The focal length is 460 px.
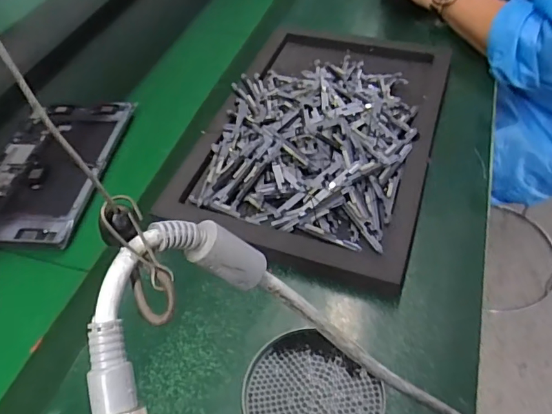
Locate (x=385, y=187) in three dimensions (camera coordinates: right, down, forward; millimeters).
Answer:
(123, -21, 518)

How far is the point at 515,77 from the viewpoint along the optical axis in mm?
626

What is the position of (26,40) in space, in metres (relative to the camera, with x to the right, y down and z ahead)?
(-0.496, -0.331, 0.923)

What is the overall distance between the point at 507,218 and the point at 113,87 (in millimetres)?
1117

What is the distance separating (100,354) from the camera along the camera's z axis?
0.17m

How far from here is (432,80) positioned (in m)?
0.62

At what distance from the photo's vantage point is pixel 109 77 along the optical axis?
79.4cm

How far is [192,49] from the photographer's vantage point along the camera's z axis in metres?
0.78

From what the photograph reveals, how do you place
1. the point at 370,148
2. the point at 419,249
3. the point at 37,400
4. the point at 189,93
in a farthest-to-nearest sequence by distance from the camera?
the point at 189,93 > the point at 370,148 > the point at 419,249 > the point at 37,400

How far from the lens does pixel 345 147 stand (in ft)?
1.71

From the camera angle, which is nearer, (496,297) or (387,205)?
(387,205)

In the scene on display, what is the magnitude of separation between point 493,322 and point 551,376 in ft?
0.53

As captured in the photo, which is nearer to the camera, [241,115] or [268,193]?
[268,193]

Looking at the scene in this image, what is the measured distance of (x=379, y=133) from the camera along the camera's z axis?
21.24 inches

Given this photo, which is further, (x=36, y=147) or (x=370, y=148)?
(x=36, y=147)

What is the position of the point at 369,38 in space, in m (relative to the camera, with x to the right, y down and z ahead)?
(0.155, -0.279, 0.766)

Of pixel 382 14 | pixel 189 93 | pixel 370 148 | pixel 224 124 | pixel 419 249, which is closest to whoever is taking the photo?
pixel 419 249

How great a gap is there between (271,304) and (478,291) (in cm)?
20.1

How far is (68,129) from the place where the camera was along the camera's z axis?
0.65 metres

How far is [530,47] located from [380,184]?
282 mm

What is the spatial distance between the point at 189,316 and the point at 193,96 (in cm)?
36.9

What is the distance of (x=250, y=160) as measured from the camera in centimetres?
52.4

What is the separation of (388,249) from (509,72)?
0.34 metres
